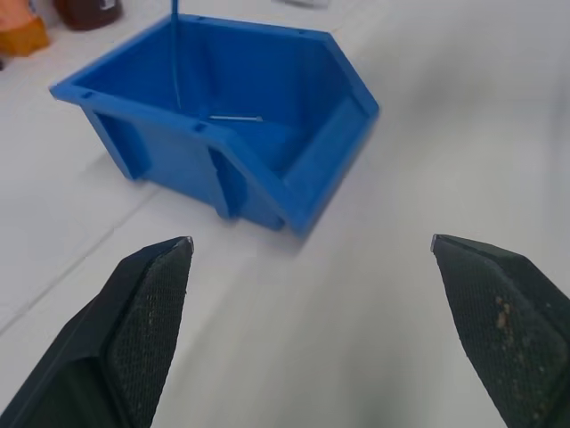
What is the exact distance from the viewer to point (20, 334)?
0.21 metres

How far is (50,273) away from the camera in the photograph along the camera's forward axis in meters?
0.24

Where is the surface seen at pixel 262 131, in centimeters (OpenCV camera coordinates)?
(-2.0, -7.2, 30.2)

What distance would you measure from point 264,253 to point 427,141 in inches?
6.29

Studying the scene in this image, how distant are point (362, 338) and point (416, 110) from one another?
211 millimetres

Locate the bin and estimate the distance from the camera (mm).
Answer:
[233,134], 173 mm

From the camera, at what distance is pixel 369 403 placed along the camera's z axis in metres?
0.16

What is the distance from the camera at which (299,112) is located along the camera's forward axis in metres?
0.28

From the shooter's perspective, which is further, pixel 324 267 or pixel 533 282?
pixel 324 267

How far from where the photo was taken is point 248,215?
236 millimetres

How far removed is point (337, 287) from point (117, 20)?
1.737 ft

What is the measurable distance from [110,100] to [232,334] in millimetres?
156

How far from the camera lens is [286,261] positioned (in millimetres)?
226

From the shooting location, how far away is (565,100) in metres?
0.29

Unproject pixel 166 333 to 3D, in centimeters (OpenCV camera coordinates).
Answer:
(-2.7, 2.7, 8.0)

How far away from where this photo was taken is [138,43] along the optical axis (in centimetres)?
25.3

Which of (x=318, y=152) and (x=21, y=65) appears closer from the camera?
(x=318, y=152)

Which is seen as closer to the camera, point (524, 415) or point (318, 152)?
point (524, 415)
